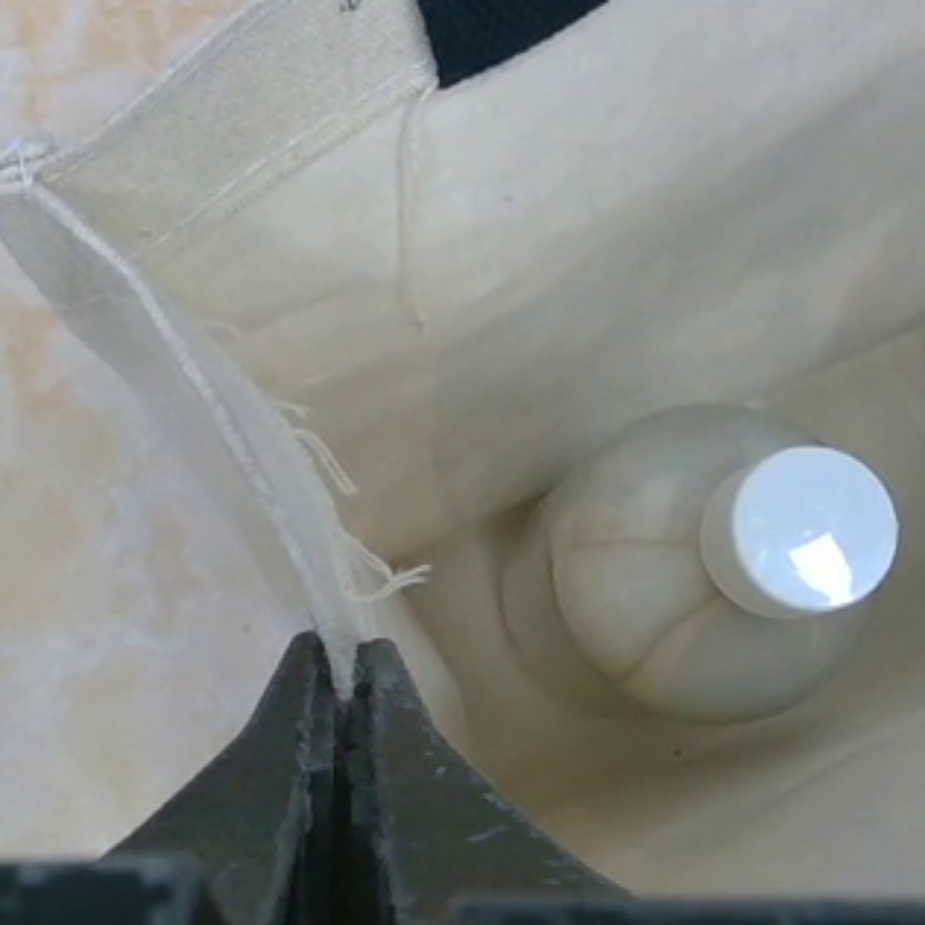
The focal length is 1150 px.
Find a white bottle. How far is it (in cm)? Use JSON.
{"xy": [695, 572], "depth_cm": 23.6}
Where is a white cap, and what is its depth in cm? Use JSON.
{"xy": [800, 537], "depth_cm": 20.3}
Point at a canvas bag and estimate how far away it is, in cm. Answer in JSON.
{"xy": [683, 109], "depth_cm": 21.1}
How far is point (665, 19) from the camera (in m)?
0.188
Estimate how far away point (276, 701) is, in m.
0.121
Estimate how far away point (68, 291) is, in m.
0.145
